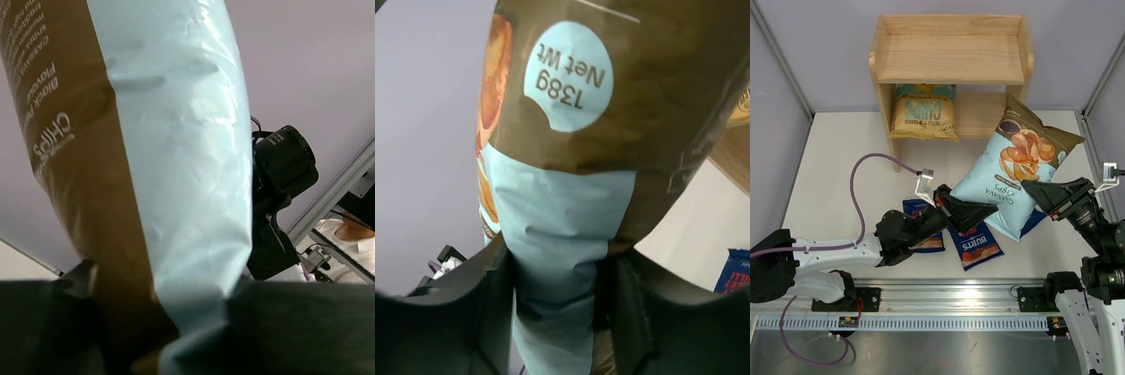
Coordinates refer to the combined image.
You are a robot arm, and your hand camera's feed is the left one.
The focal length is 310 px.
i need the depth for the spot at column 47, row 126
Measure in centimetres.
around 8.5 centimetres
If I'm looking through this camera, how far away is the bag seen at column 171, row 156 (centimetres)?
around 7.5 centimetres
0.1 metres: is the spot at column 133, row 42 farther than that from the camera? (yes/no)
no
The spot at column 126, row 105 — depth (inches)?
around 3.0 inches
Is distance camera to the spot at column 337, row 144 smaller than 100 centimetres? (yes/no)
yes
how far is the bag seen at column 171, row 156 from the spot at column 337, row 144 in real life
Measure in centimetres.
around 71.0 centimetres
